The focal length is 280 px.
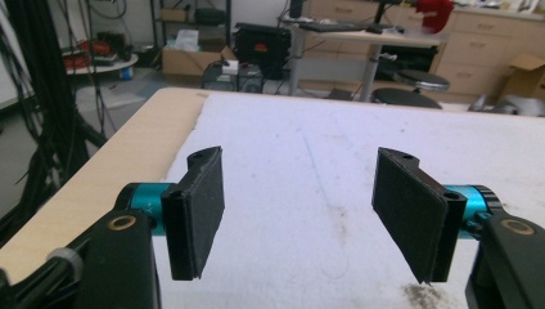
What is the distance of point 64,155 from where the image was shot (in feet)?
3.00

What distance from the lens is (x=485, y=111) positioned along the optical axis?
218.6cm

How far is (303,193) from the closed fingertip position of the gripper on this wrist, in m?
0.13

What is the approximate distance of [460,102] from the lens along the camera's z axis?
109.86 inches

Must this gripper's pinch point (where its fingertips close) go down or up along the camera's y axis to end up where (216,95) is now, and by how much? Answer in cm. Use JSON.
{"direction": "up", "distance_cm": 9.7}

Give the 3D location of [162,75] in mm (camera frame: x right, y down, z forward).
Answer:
(-1036, -741, 2617)

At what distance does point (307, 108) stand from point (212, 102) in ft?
0.46

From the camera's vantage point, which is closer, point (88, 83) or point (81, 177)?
point (81, 177)

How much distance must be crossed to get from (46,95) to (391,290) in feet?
3.59

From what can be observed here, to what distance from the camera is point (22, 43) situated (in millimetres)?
799

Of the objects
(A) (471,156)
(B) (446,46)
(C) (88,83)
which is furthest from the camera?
(B) (446,46)

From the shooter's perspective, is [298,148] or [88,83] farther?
[88,83]

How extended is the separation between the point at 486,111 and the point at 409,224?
2.69 meters

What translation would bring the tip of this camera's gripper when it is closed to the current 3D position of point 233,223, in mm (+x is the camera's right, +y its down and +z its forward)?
(-38, 43, 91)

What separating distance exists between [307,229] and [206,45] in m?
2.62

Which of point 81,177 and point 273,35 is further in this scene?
point 273,35

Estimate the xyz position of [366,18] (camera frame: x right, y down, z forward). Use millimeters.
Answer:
(811, -1165, 2388)

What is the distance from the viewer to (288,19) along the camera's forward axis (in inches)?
63.08

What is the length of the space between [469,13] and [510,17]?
1.217 feet

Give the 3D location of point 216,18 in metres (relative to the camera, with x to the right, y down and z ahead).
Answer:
(-0.527, -1.271, 2.609)

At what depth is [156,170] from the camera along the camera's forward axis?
279 mm

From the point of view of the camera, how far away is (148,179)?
26.5 centimetres

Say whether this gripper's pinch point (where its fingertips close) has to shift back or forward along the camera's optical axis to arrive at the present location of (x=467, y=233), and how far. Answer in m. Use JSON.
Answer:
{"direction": "back", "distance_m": 0.037}

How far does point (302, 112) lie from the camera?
0.40m

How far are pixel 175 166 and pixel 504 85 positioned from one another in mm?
3438

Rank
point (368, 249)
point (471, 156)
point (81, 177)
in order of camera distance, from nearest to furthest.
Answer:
point (368, 249) < point (81, 177) < point (471, 156)

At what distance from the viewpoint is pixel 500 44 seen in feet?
8.29
